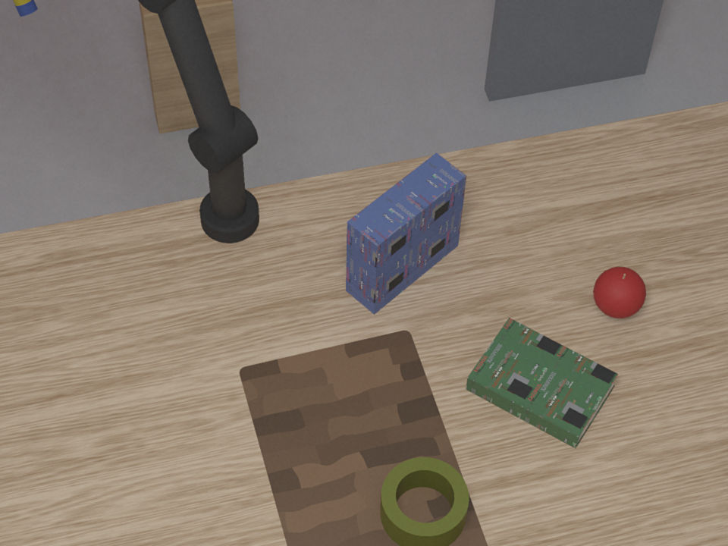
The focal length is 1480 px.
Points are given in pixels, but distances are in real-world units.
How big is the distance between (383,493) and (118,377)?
0.421 meters

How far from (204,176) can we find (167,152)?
0.115 metres

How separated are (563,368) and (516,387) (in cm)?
7.4

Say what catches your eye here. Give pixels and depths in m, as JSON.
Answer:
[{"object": "box", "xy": [404, 233], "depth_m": 2.042}, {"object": "book", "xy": [541, 382], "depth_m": 2.038}]

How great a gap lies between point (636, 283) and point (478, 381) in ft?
0.894

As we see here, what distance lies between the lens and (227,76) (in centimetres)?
340.2

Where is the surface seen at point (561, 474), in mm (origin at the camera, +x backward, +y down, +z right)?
(-1992, 271, 265)

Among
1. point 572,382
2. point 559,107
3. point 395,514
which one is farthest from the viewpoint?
point 559,107

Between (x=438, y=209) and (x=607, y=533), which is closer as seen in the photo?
(x=607, y=533)

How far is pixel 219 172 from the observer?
2.099 m

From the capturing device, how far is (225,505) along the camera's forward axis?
6.414ft

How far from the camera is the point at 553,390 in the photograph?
203.1 centimetres

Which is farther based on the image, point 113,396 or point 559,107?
point 559,107

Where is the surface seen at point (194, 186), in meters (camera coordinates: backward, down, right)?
(-3.412, -0.198, -0.390)

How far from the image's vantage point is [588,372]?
2049 millimetres

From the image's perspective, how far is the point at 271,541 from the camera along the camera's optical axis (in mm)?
1926

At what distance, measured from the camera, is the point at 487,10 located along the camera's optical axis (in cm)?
376.6

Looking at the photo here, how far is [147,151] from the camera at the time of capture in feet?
11.390
